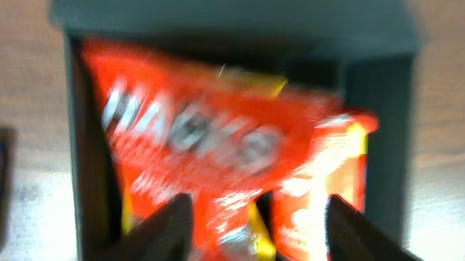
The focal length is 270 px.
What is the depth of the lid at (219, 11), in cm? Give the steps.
Actual span: about 19.1 cm
Opposite edges: (51, 11), (408, 11)
Span in the image = 408 - 51 = 357 px
Depth = focal length * actual span / span in the image = 270 * 19.1 / 357 = 14.4 cm
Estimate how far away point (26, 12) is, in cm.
16.9
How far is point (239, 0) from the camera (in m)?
0.134
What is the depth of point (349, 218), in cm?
7.2
